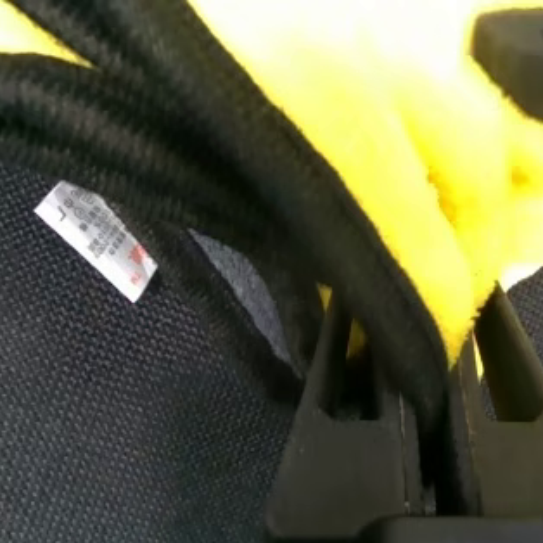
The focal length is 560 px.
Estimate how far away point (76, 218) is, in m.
0.104
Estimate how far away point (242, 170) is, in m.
0.081
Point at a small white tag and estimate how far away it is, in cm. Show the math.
Location: (75, 210)
Endpoints: (52, 190), (148, 279)
Apparent span = √((148 - 52)² + (279 - 190)²) = 131 px
Real span ≈ 2.3 cm
Distance from the camera = focal length · real span / apparent span = 560 · 2.3 / 131 = 9.8 cm
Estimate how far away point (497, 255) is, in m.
0.103
